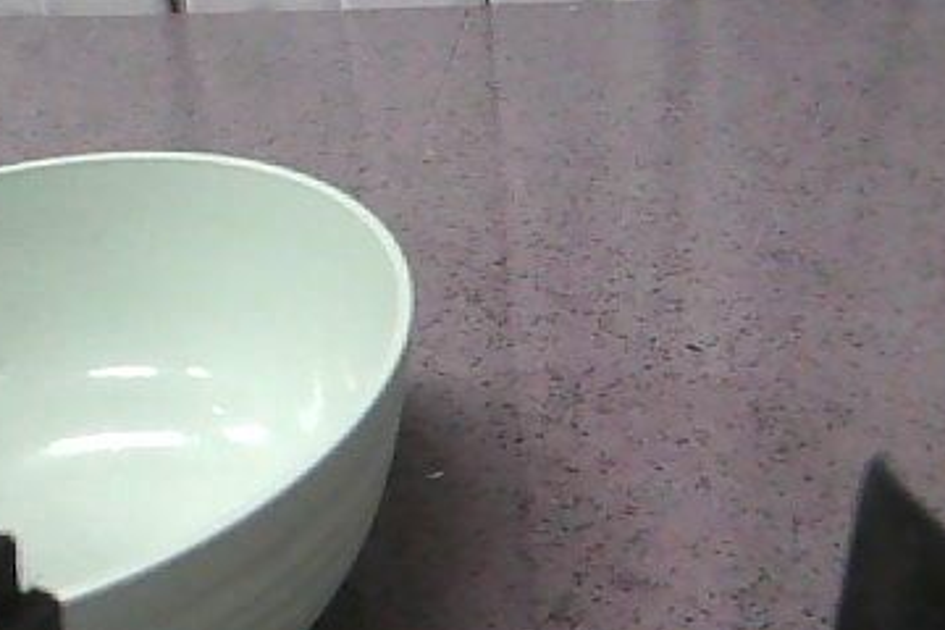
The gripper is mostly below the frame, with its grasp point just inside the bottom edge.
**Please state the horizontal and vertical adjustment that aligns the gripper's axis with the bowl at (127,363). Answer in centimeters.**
left: 9.7 centimeters; down: 10.5 centimeters

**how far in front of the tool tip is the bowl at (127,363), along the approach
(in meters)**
0.277 meters

